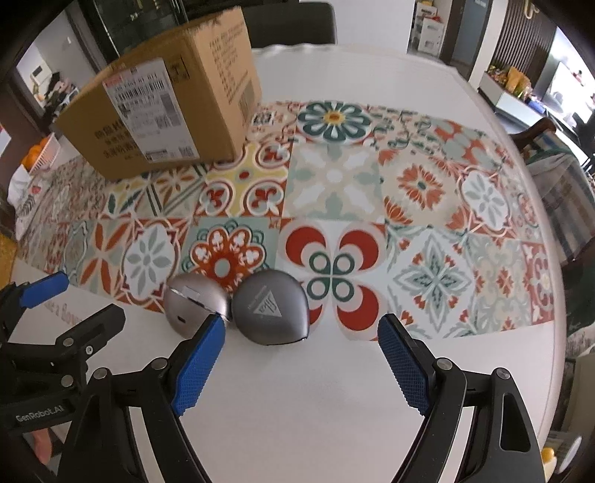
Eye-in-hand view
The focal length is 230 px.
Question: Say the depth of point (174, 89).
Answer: 13.1 cm

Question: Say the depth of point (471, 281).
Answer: 16.9 cm

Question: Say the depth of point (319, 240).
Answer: 19.3 cm

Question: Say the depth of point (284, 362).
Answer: 16.1 cm

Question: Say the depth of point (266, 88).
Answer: 29.0 cm

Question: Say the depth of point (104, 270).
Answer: 20.0 cm

